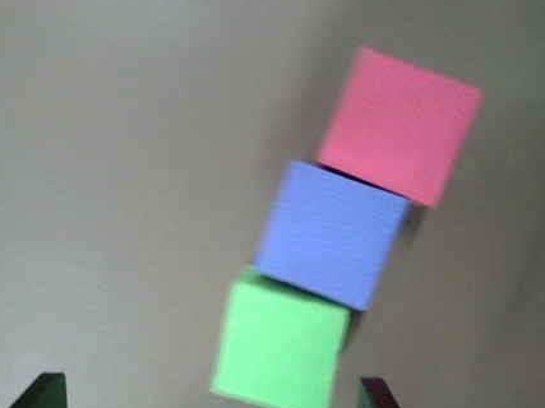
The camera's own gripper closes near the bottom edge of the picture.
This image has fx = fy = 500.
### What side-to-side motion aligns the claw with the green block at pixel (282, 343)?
3.0 centimeters to the right

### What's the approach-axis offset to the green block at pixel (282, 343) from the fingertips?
8.9 centimeters

